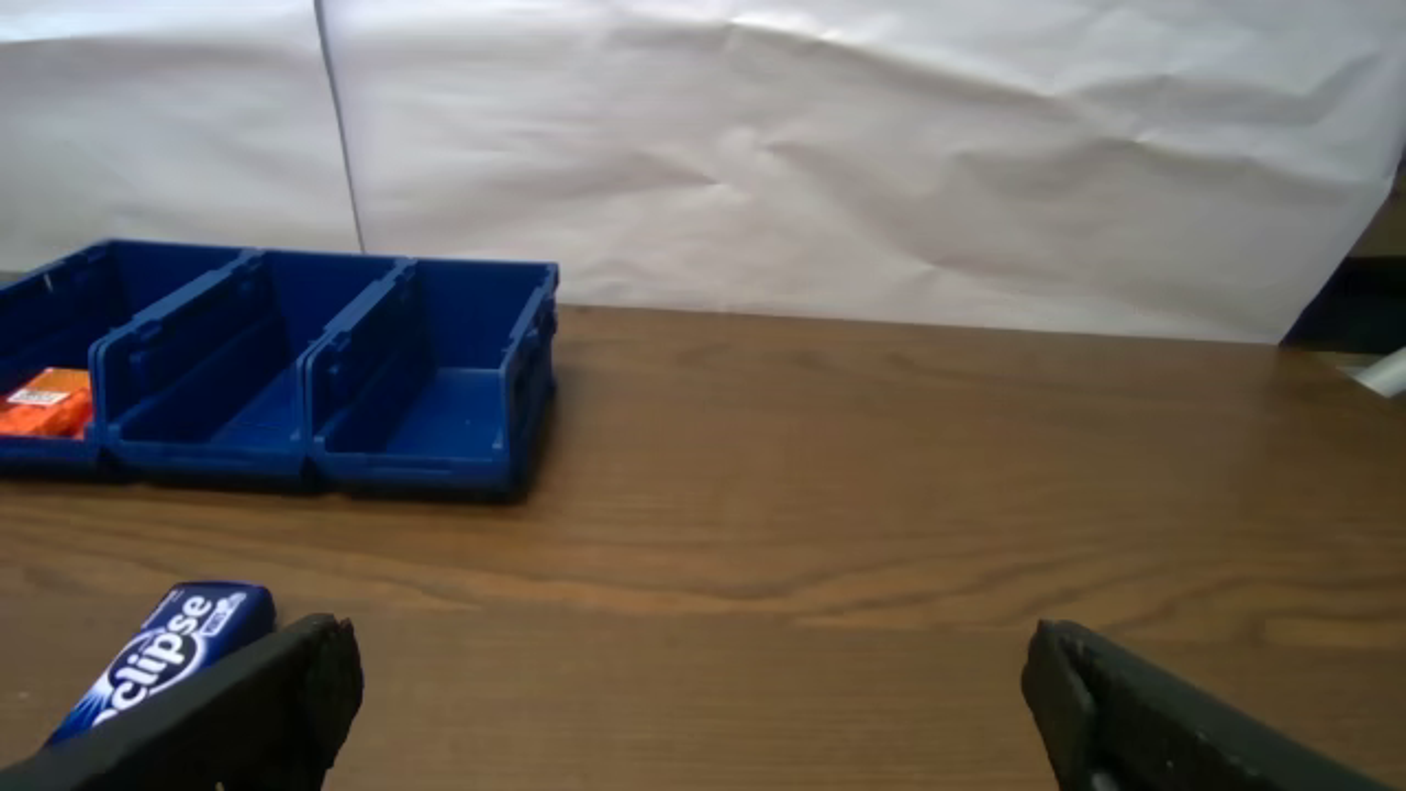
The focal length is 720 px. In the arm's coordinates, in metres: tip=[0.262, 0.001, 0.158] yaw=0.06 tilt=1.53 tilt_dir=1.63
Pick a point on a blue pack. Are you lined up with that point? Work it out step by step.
Blue pack: pixel (154, 658)
Spot straight below the gripper: below the picture
Error right in the picture ≈ -0.190 m
Error up in the picture ≈ 0.100 m
Picture right, in the arm's axes = (cos(yaw), sin(yaw)) = (cos(0.06), sin(0.06)) = (0.998, 0.060)
Picture up, in the arm's axes = (-sin(yaw), cos(yaw)) = (-0.060, 0.998)
Move = error right · picture right + error up · picture up = -0.190 · (0.998, 0.060) + 0.100 · (-0.060, 0.998) = (-0.196, 0.088) m
Target = tip + move = (0.262, 0.001) + (-0.196, 0.088) = (0.066, 0.089) m
Length of the move = √((-0.196)² + 0.088²) = 0.215 m
Lined up (within 0.02 m)? 0.215 ≥ 0.02, so no
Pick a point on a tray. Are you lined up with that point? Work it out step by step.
Tray: pixel (429, 471)
Spot straight below the gripper: below the picture
Error right in the picture ≈ -0.130 m
Error up in the picture ≈ 0.216 m
Picture right, in the arm's axes = (cos(yaw), sin(yaw)) = (cos(0.06), sin(0.06)) = (0.998, 0.060)
Picture up, in the arm's axes = (-sin(yaw), cos(yaw)) = (-0.060, 0.998)
Move = error right · picture right + error up · picture up = -0.130 · (0.998, 0.060) + 0.216 · (-0.060, 0.998) = (-0.143, 0.208) m
Target = tip + move = (0.262, 0.001) + (-0.143, 0.208) = (0.119, 0.209) m
Length of the move = √((-0.143)² + 0.208²) = 0.252 m
Lined up (within 0.02 m)? 0.252 ≥ 0.02, so no
